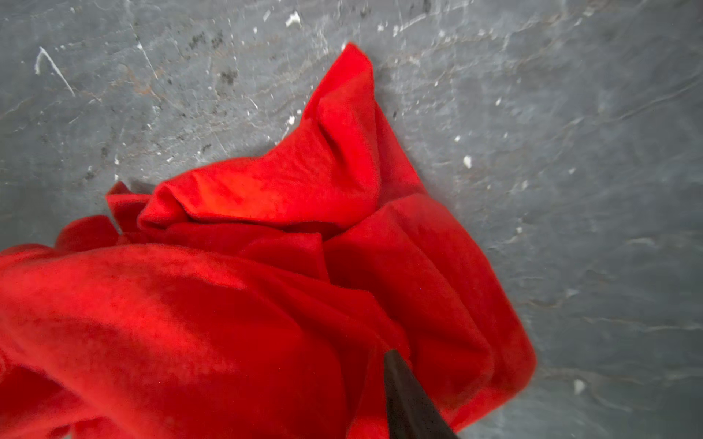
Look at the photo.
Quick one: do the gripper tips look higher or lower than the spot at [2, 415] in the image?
higher

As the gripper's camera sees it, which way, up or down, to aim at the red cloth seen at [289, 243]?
up

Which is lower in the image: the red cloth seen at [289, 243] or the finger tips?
the finger tips

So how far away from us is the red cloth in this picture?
4.8 inches

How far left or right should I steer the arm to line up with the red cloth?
0.9 inches left

